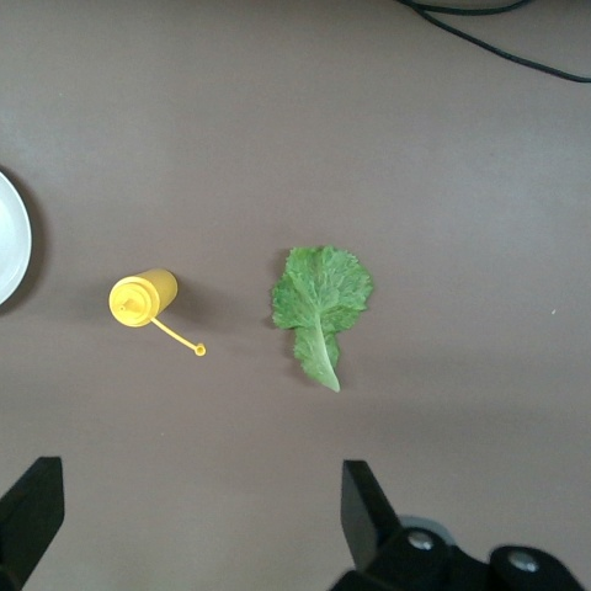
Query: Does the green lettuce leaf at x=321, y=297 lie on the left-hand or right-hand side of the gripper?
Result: right
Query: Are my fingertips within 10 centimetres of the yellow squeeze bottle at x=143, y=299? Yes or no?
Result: no
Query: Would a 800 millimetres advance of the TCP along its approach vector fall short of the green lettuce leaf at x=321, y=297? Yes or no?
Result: no
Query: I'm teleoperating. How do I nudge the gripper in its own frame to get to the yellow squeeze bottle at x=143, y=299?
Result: 7.3 centimetres left; 2.6 centimetres up; 27.7 centimetres forward
